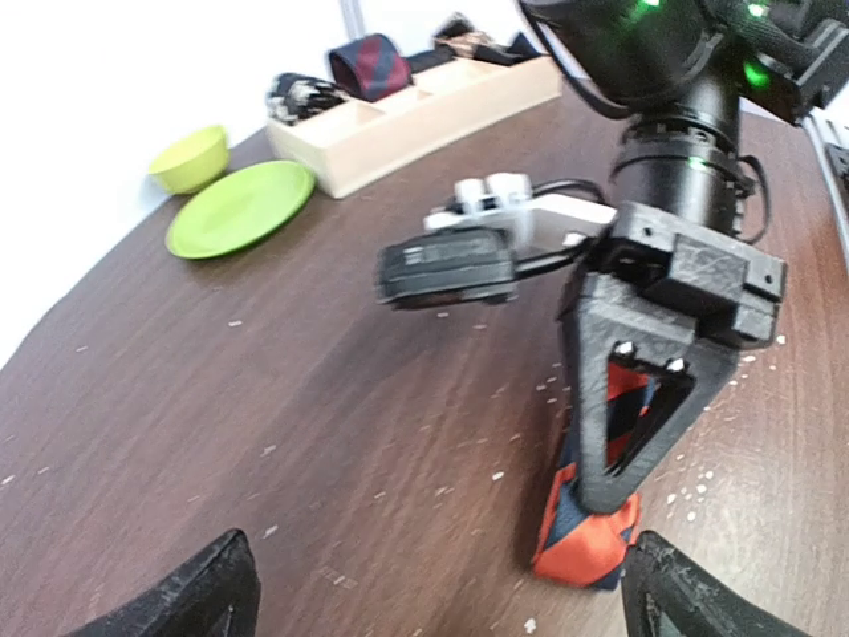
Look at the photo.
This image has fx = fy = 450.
If I want the fingers aimed exactly at the wooden box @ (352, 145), how do I shift them without going forward?
a) right 8 cm, then down 9 cm b) left 8 cm, then down 9 cm c) right 8 cm, then up 9 cm d) left 8 cm, then up 9 cm
Answer: d) left 8 cm, then up 9 cm
Along the approach axis, how far is the wooden box ahead of the jaws?
a) 19 cm b) 58 cm c) 100 cm d) 33 cm
Answer: d) 33 cm
